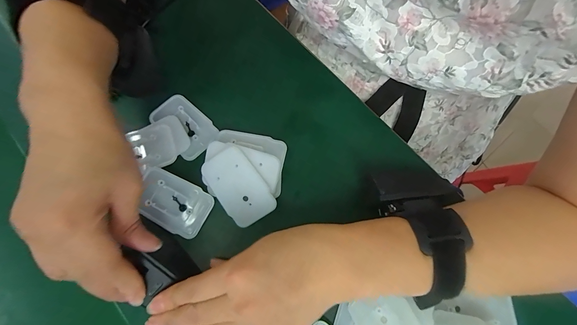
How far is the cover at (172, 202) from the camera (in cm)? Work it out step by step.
Opposite edges: (140, 169), (213, 205)
True span ~ 7.5 cm
Apparent span = sqrt((213 - 140)**2 + (205 - 169)**2) = 81 px
Focal length ~ 270 px
Depth = focal length * true span / apparent span = 270 * 7.5 / 81 = 25.0 cm
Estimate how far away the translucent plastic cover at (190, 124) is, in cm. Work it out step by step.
Opposite edges: (163, 102), (205, 149)
True span ~ 6.4 cm
Apparent span = sqrt((205 - 163)**2 + (149 - 102)**2) = 63 px
Depth = focal length * true span / apparent span = 270 * 6.4 / 63 = 27.4 cm
